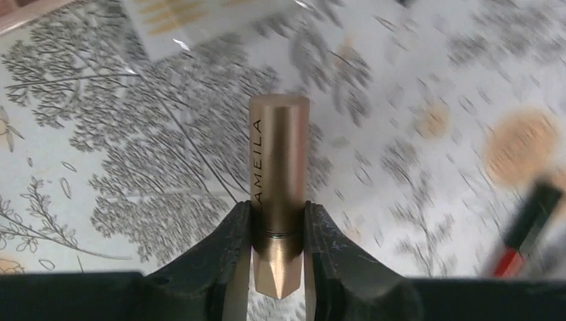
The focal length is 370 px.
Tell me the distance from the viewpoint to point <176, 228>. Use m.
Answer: I'd say 0.165 m.
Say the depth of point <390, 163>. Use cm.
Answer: Estimated at 17.1 cm.
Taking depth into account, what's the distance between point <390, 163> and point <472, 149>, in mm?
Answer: The distance is about 42 mm.
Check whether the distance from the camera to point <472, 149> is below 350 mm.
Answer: Yes
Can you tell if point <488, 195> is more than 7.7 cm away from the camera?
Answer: Yes
